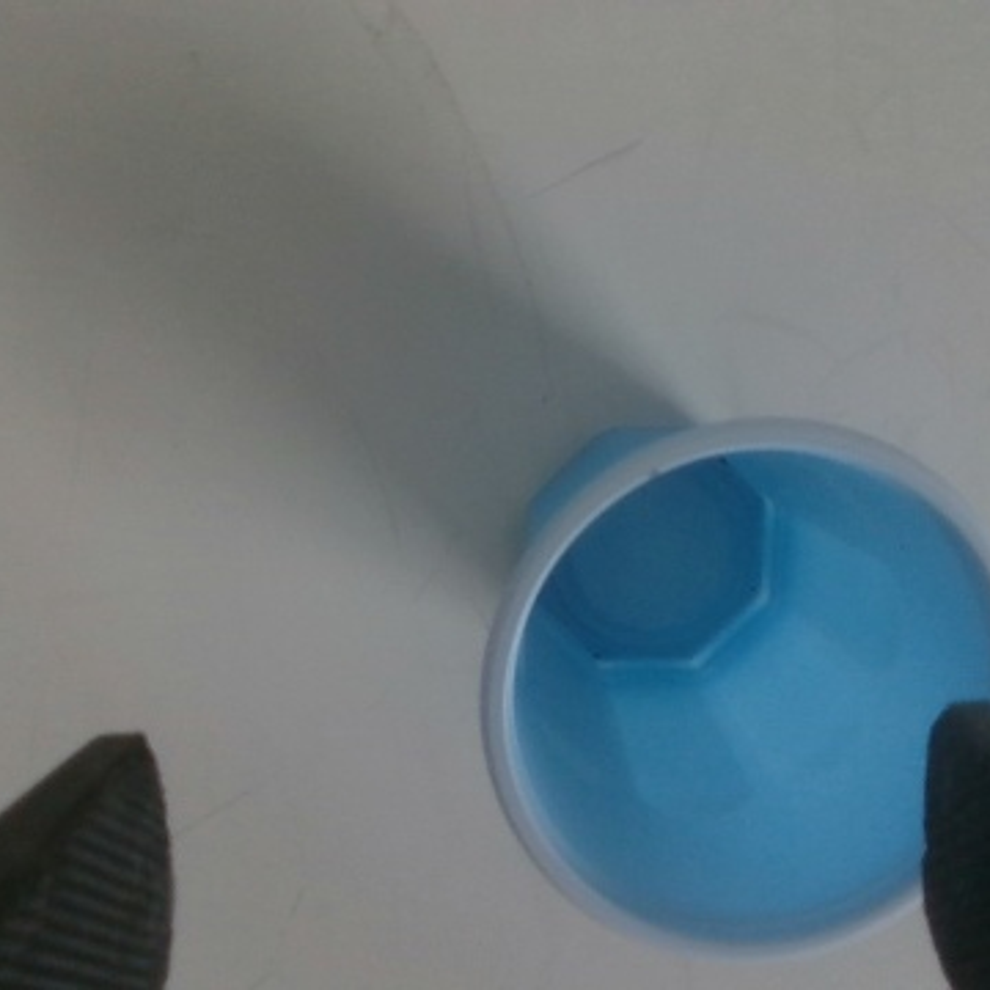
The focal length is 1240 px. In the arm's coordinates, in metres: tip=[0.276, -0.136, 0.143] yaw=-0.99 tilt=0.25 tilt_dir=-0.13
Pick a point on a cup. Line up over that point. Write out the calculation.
Cup: at (738, 691)
Where the gripper would land: (487, 666)
Gap right in the picture ≈ 0.048 m
Gap up in the picture ≈ -0.020 m
Picture right, in the arm's axes = (cos(yaw), sin(yaw)) = (cos(-0.99), sin(-0.99)) = (0.549, -0.836)
Picture up, in the arm's axes = (-sin(yaw), cos(yaw)) = (0.836, 0.549)
Move = gap right * picture right + gap up * picture up = 0.048 * (0.549, -0.836) + (-0.020) * (0.836, 0.549) = (0.010, -0.051) m
Target = tip + move = (0.276, -0.136) + (0.010, -0.051) = (0.286, -0.187) m
Length of the move = sqrt(0.010^2 + (-0.051)^2) = 0.052 m
Lined up before moving (within 0.02 m)? 0.052 >= 0.02, so no
